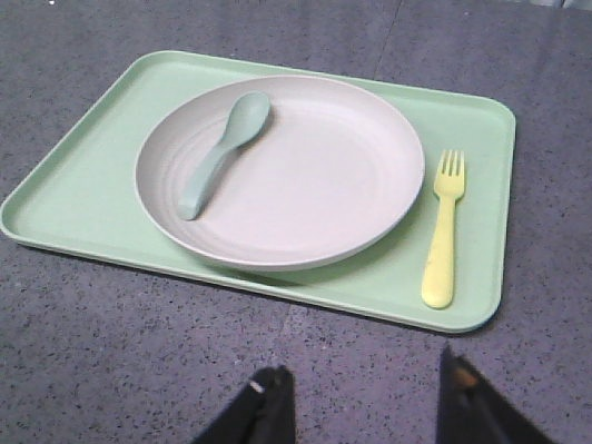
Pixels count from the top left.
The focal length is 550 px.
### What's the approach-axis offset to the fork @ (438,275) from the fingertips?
roughly 25.6 centimetres

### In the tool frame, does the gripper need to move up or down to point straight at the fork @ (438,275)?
down

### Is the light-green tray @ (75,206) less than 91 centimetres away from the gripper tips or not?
yes

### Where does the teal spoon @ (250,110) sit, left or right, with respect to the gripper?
left

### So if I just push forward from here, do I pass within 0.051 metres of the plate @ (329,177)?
yes

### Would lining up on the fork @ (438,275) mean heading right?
yes

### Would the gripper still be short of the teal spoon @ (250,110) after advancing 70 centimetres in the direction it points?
no

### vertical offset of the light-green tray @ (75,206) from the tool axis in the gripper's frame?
down by 4.6 centimetres

